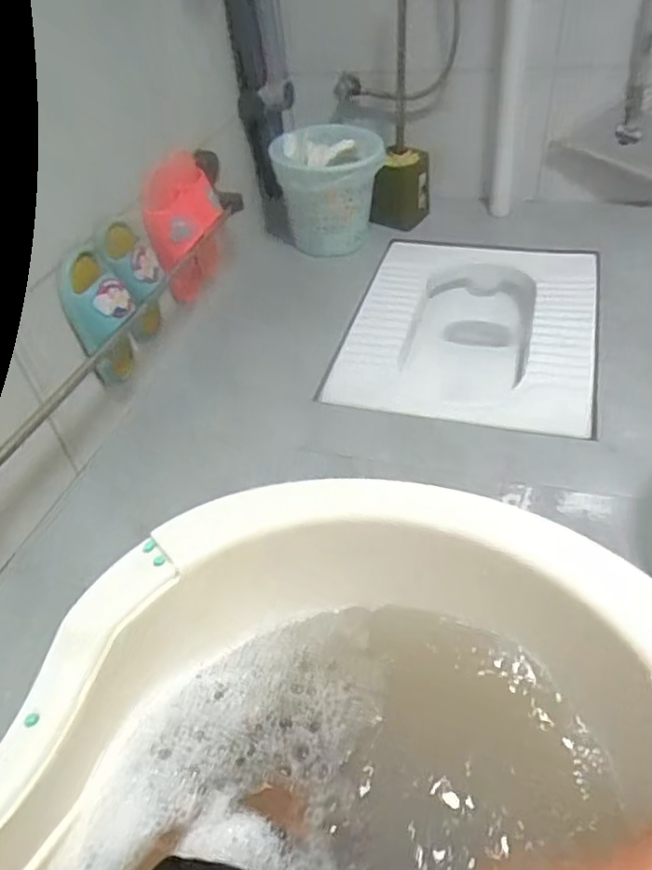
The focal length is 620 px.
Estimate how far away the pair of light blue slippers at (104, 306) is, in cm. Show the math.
Opposite edges: (111, 221), (111, 385)
Physical size ≈ 24.5 cm
Size in pixels = 385 - 221 = 164 px
Depth = focal length · physical size / size in pixels = 620 · 24.5 / 164 = 92.6 cm
